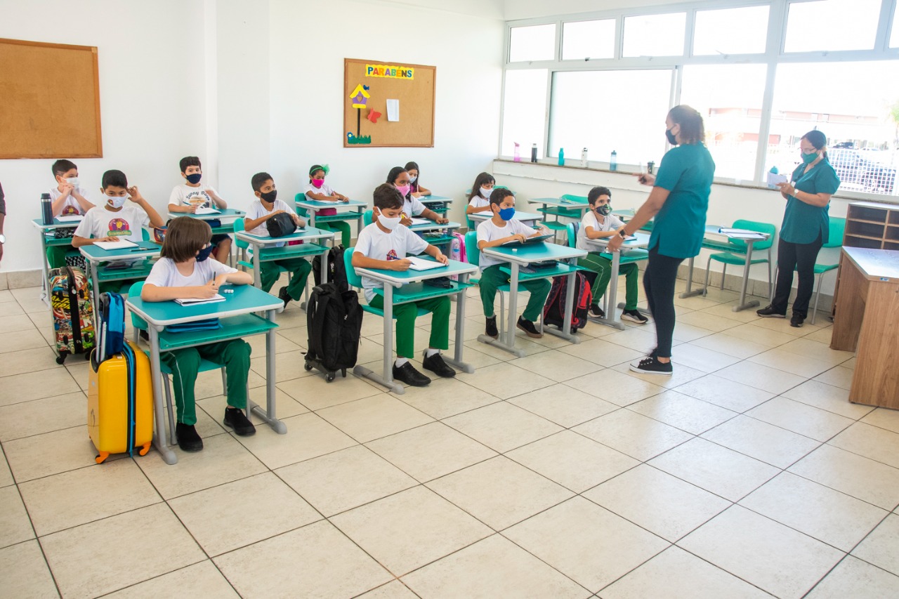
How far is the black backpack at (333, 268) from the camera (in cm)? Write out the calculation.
Opposite edges: (342, 244), (342, 292)
True span ≈ 32.6 cm
Span in pixels = 292 − 244 = 48 px
Focal length ≈ 690 px
Depth = focal length × true span / span in pixels = 690 × 32.6 / 48 = 468.6 cm
